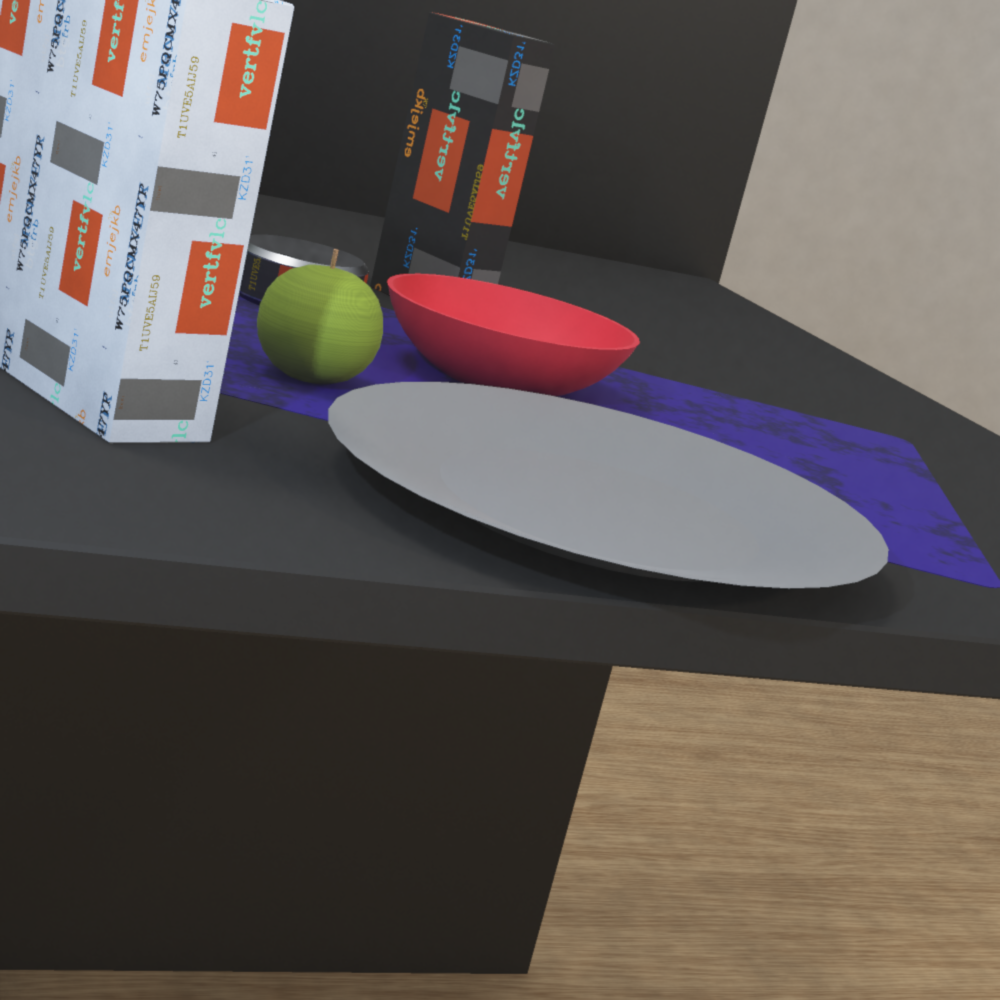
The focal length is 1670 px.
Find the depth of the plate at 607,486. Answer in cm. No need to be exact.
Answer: ~83 cm
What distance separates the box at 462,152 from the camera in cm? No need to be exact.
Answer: ~112 cm
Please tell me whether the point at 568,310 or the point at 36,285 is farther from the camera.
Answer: the point at 568,310
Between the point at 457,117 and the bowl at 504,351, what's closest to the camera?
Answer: the bowl at 504,351
